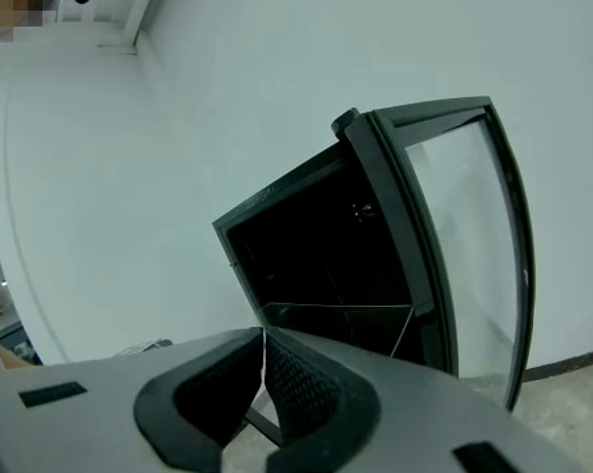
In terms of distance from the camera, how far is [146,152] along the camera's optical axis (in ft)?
2.820

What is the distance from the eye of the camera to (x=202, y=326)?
889 millimetres

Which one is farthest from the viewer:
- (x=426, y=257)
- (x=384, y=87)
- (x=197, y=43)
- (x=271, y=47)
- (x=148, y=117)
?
(x=148, y=117)

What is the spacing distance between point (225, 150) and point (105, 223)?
65.3 centimetres

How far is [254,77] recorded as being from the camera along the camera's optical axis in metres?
0.649

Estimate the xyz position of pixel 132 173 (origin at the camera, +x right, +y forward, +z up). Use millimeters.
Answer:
(-822, 784, 314)

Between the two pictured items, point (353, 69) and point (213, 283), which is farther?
point (213, 283)

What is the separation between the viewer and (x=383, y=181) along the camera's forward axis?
0.186 m

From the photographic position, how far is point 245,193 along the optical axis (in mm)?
872

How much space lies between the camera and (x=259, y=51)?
0.590m

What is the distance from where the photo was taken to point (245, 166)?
0.823 meters

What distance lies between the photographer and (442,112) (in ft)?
0.675

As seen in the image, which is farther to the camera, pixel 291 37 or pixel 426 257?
pixel 291 37

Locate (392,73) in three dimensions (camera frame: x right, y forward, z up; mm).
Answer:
(285, 444, 443)

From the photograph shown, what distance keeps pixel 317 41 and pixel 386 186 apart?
0.653m

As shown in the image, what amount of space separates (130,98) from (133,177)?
0.583 m

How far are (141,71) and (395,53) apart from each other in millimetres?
1577

